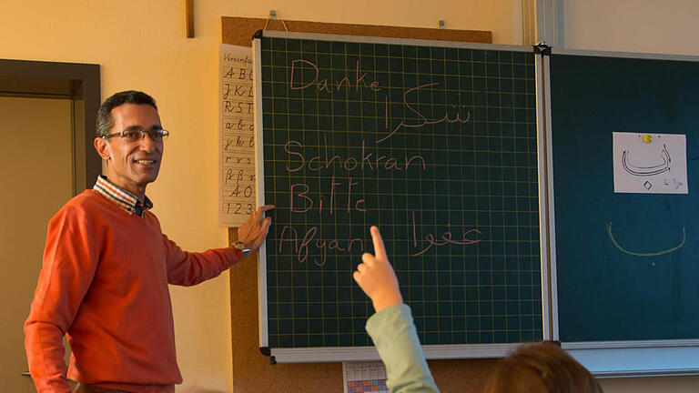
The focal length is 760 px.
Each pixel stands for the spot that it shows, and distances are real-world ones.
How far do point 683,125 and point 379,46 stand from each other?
1394 mm

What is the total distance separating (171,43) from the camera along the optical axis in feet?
9.69

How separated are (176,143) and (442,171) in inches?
41.2

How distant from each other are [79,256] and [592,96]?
7.13 ft

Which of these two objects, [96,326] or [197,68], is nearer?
[96,326]

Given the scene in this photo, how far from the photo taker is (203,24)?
9.81 feet

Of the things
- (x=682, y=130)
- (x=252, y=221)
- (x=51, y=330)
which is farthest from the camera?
(x=682, y=130)

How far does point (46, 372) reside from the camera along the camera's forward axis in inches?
75.0

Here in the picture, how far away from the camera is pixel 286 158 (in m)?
2.82

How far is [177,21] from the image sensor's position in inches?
117

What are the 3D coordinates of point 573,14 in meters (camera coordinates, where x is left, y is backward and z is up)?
(-1.00, -3.38, 0.82)

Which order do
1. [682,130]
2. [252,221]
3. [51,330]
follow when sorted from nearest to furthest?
[51,330] → [252,221] → [682,130]

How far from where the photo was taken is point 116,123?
7.41 feet

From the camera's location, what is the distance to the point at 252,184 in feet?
9.71

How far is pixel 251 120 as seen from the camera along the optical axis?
9.77 feet

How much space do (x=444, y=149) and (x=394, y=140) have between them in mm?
208

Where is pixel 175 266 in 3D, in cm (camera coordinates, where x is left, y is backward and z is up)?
(59, -254, -23)

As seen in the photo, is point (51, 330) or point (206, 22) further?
point (206, 22)

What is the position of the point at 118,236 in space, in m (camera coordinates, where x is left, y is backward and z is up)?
(0.65, -2.13, -0.11)

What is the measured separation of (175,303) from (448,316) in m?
1.05

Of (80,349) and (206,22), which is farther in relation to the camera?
(206,22)

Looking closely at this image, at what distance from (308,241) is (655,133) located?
158cm

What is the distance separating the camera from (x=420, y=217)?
9.62 ft
